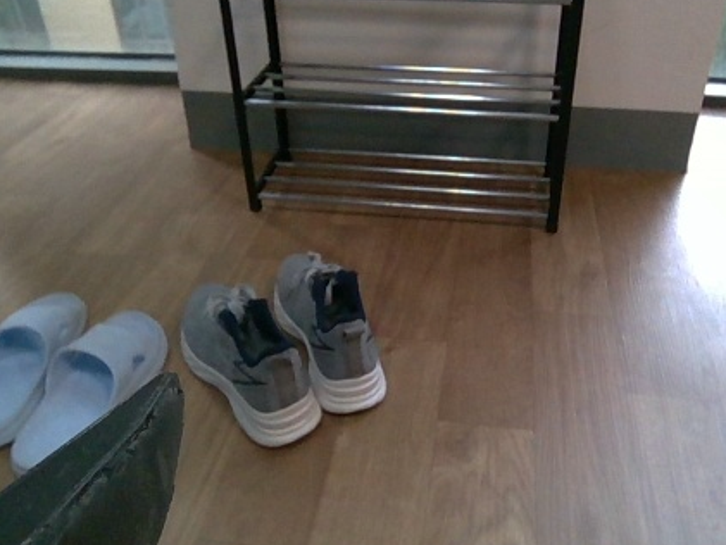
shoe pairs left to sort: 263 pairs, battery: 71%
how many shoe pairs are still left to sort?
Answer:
There are 263 pairs left to sort.
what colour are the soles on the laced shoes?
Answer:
White or off-white
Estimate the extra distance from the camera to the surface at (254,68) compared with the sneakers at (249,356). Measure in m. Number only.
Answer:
0.473
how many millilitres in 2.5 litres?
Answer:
2.5 litres is 2500 millilitres.
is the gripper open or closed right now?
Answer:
Can't tell from this view
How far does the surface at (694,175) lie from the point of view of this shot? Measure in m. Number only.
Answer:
1.190
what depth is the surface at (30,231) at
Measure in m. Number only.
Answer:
1.089
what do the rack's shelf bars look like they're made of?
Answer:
They look like shiny metal.
